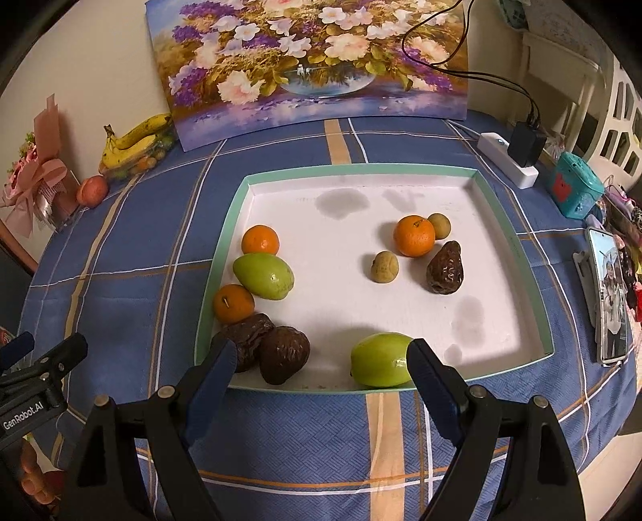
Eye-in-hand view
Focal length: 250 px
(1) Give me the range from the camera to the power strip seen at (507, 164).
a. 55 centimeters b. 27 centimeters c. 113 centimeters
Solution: b.
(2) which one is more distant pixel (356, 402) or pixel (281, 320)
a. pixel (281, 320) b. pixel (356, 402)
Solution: a.
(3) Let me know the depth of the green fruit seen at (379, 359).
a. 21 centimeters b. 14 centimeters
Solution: b.
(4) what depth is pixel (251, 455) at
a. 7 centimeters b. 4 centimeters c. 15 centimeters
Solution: c.
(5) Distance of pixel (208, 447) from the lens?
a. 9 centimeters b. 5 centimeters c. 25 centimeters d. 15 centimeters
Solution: d.
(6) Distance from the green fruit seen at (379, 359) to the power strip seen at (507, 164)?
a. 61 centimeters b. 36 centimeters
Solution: b.
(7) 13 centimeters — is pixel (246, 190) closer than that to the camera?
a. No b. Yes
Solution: a.
